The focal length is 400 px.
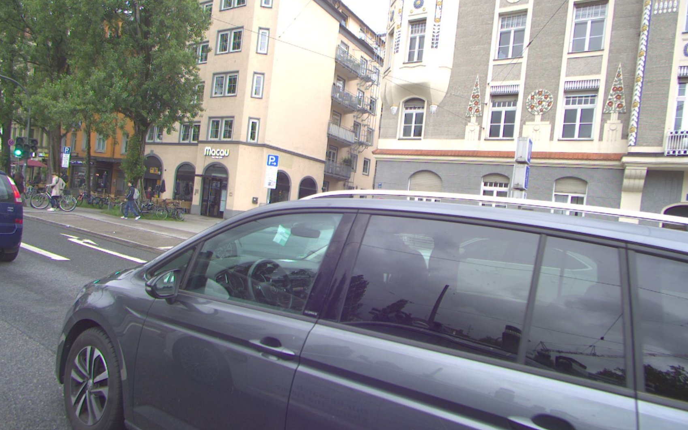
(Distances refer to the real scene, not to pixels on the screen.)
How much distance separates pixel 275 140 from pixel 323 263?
25.5 metres

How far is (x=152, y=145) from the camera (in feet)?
112

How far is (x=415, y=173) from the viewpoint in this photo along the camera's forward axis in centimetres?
2136

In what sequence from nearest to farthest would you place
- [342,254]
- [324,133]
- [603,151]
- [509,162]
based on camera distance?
[342,254], [603,151], [509,162], [324,133]

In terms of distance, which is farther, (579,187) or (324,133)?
(324,133)

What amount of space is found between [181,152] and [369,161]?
1823cm

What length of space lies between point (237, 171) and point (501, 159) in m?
16.9

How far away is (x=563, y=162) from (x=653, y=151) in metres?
3.19

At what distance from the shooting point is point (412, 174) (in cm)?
2142

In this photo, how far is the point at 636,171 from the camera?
15.5 metres

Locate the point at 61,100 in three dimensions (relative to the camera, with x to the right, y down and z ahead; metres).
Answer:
(-12.76, -5.00, 18.42)

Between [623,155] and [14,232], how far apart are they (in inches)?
759

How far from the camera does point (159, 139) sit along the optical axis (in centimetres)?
3667

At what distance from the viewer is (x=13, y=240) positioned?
667 centimetres

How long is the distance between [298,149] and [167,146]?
37.6ft

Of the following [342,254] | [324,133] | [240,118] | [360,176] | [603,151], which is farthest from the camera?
[360,176]

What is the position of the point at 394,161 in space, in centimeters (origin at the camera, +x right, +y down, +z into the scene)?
(278, -284, 2189)

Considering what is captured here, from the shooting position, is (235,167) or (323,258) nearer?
(323,258)

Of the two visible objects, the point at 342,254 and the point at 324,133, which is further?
the point at 324,133

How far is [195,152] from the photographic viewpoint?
31114 millimetres

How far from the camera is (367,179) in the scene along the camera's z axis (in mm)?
41380

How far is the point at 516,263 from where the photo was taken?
157cm

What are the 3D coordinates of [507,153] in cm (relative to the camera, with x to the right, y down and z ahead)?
(771, -280, 1868)
